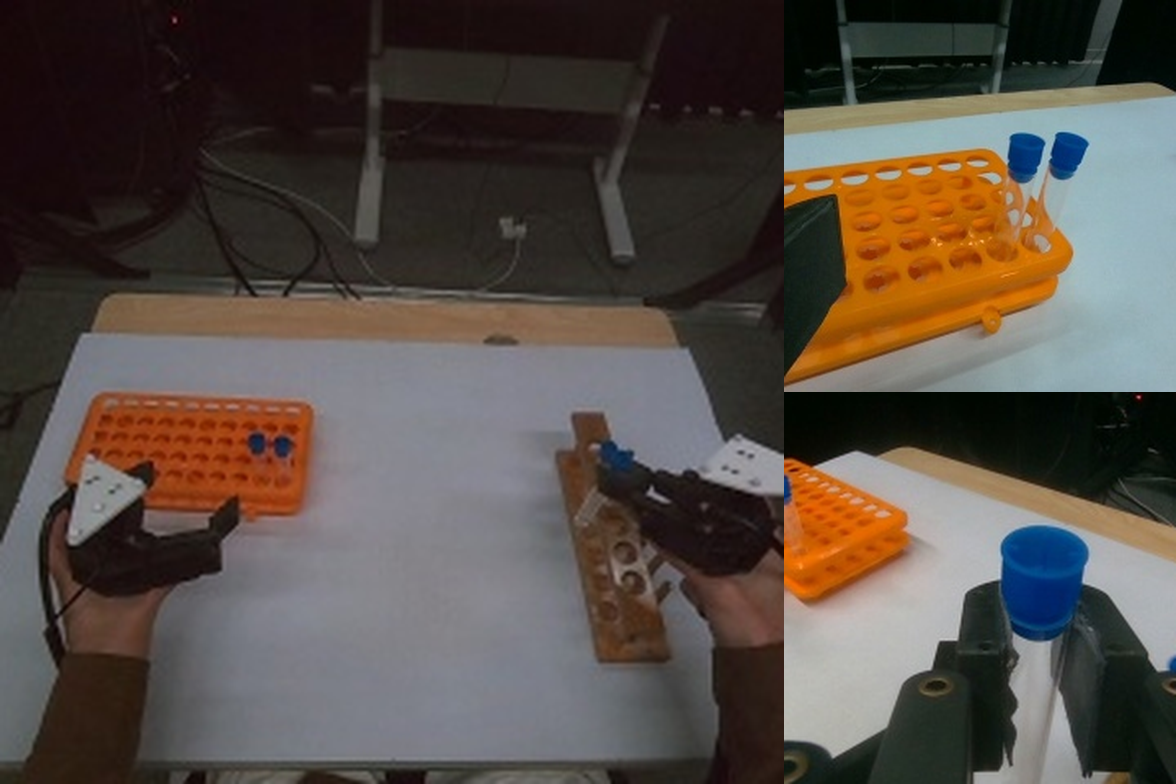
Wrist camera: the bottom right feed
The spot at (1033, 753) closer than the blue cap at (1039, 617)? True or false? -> False
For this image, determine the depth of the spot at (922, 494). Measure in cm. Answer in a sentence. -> The depth of the spot at (922, 494) is 55.9 cm.
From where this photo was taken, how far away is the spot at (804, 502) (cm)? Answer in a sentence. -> The spot at (804, 502) has a depth from the camera of 45.4 cm.
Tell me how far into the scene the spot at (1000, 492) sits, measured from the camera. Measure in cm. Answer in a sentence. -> The spot at (1000, 492) has a depth from the camera of 59.3 cm.
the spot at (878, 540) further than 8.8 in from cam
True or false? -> True
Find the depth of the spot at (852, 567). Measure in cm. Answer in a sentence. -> The spot at (852, 567) has a depth from the camera of 40.2 cm.
